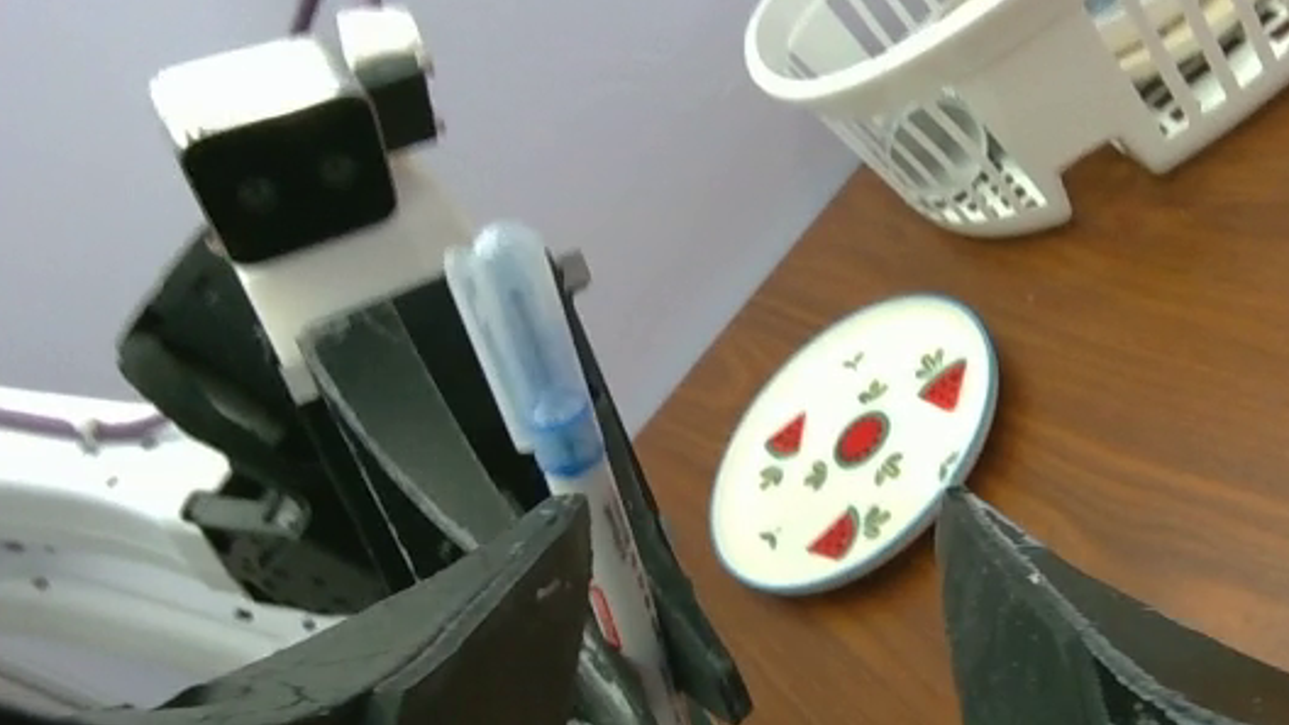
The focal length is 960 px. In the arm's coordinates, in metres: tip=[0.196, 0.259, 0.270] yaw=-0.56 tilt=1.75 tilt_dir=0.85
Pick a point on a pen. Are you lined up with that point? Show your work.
Pen: at (501, 279)
Spot straight below the gripper: below the picture
Gap right in the picture ≈ -0.008 m
Gap up in the picture ≈ 0.016 m
Picture right, in the arm's axes = (cos(yaw), sin(yaw)) = (cos(-0.56), sin(-0.56)) = (0.847, -0.531)
Picture up, in the arm's axes = (-sin(yaw), cos(yaw)) = (0.531, 0.847)
Move = gap right × picture right + gap up × picture up = -0.008 × (0.847, -0.531) + 0.016 × (0.531, 0.847) = (0.002, 0.018) m
New position = tip + move = (0.196, 0.259) + (0.002, 0.018) = (0.198, 0.277) m
Distance to move = √(0.002² + 0.018²) = 0.018 m
Lined up (within 0.02 m)? 0.018 < 0.02, so yes
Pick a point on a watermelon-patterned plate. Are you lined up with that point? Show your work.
Watermelon-patterned plate: at (850, 445)
Spot straight below the gripper: below the picture
Gap right in the picture ≈ -0.132 m
Gap up in the picture ≈ 0.333 m
Picture right, in the arm's axes = (cos(yaw), sin(yaw)) = (cos(-0.56), sin(-0.56)) = (0.847, -0.531)
Picture up, in the arm's axes = (-sin(yaw), cos(yaw)) = (0.531, 0.847)
Move = gap right × picture right + gap up × picture up = -0.132 × (0.847, -0.531) + 0.333 × (0.531, 0.847) = (0.065, 0.352) m
New position = tip + move = (0.196, 0.259) + (0.065, 0.352) = (0.261, 0.611) m
Distance to move = √(0.065² + 0.352²) = 0.358 m
Lined up (within 0.02 m)? 0.358 ≥ 0.02, so no
